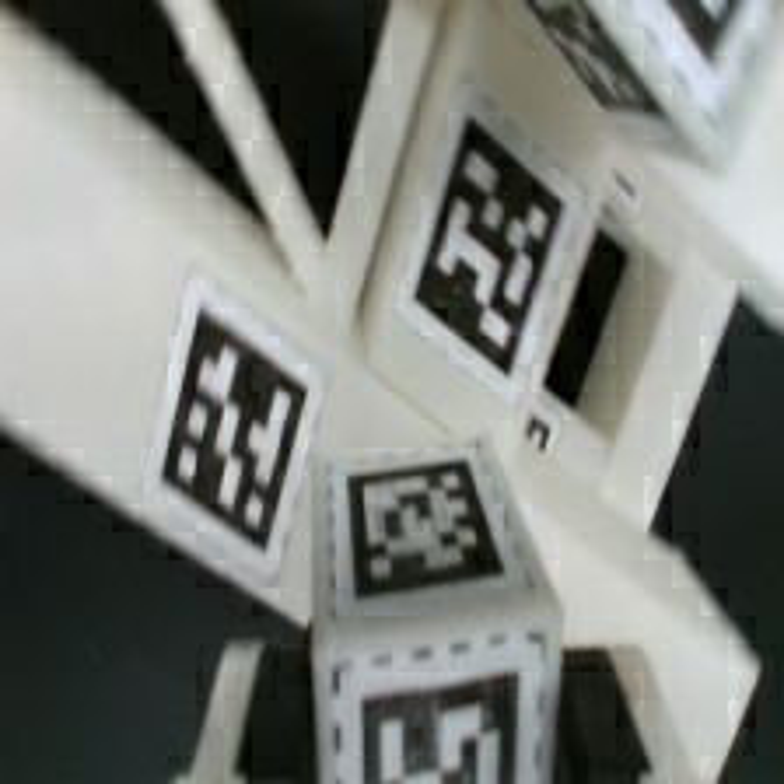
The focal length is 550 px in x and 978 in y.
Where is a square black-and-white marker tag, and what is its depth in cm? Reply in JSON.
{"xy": [239, 404], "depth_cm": 9.8}
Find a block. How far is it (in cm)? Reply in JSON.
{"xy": [691, 71], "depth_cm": 6.6}
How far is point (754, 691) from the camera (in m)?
0.237
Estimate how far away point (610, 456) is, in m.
0.188
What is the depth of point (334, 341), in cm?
9.9
